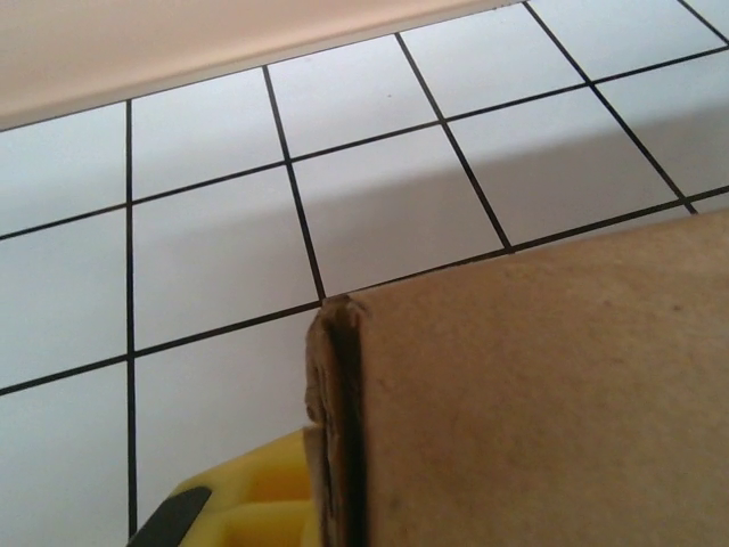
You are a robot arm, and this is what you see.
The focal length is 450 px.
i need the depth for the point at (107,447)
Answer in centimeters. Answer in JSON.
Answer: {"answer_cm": 20.2}
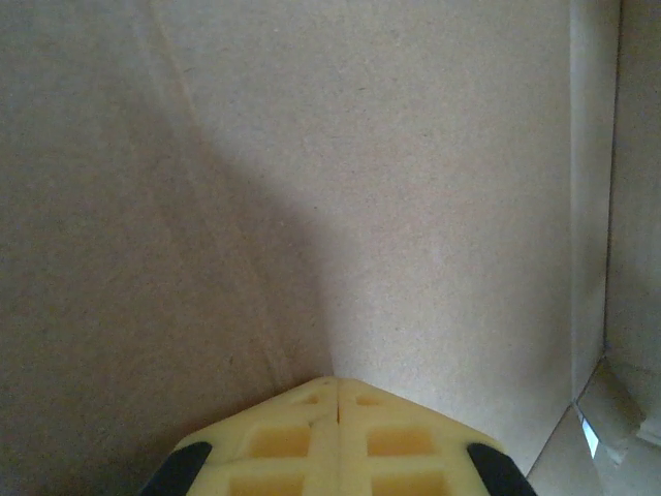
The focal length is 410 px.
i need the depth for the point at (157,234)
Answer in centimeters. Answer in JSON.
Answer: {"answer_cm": 6.4}
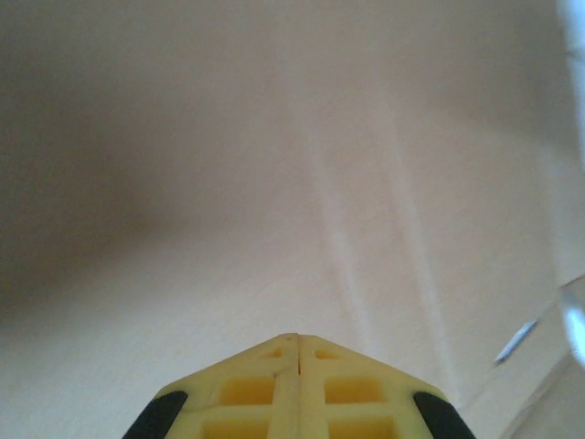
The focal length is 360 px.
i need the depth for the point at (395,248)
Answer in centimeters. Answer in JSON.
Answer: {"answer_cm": 19.3}
